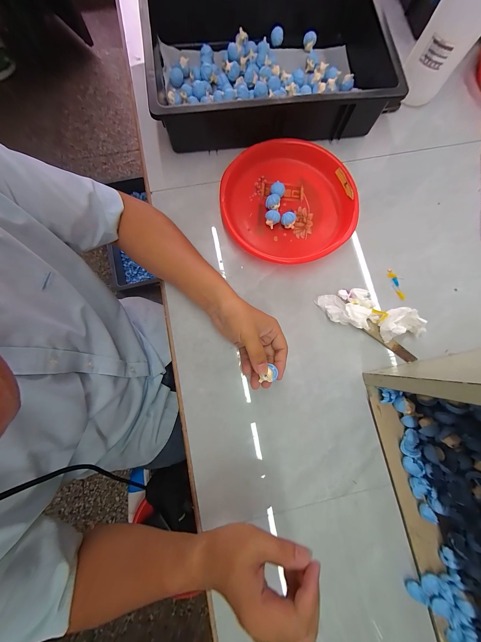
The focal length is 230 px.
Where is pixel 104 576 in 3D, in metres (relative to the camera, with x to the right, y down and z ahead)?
(-0.175, 0.330, 0.293)

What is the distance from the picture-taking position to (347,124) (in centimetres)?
44.5

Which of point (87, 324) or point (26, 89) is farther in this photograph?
point (26, 89)

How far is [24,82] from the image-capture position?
1.32 meters

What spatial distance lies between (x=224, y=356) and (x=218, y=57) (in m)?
0.63

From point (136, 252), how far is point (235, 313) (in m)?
0.20

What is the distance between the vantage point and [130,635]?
88.1 centimetres

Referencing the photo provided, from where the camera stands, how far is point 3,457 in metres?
0.21

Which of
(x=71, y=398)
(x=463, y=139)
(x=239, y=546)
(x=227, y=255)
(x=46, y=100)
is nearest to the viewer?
(x=239, y=546)

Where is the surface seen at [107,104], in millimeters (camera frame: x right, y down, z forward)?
(-776, -1265, 1329)

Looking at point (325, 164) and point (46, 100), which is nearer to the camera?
point (325, 164)

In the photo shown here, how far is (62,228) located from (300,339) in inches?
15.30

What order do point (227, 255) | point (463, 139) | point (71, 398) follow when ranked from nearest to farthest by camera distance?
point (71, 398) → point (227, 255) → point (463, 139)

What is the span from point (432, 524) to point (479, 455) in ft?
0.41

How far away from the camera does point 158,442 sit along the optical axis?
498 mm

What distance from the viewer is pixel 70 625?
279 mm

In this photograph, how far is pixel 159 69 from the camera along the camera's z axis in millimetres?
459

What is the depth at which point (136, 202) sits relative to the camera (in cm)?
36.8

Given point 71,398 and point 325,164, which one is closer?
point 71,398

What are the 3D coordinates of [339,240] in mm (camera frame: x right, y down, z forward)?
(179, -146, 409)

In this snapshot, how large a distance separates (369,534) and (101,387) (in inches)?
19.00

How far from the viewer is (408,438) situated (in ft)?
1.19

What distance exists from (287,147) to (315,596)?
2.125 ft
